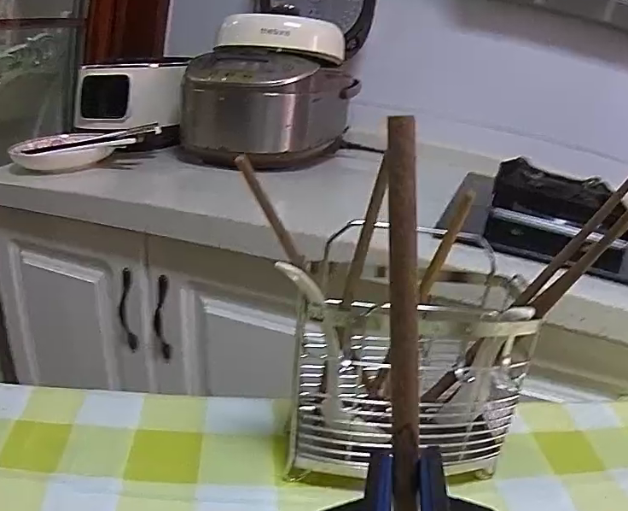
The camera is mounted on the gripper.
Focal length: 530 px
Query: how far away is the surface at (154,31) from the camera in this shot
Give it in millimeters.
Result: Its depth is about 1173 millimeters.
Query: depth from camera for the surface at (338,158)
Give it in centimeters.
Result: Approximately 98 centimeters.
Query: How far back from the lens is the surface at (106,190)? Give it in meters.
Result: Somewhere near 0.70 meters.
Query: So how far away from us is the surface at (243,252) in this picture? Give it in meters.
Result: The depth is 0.63 meters.
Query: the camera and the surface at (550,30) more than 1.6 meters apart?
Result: no
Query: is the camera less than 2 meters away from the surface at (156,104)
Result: yes
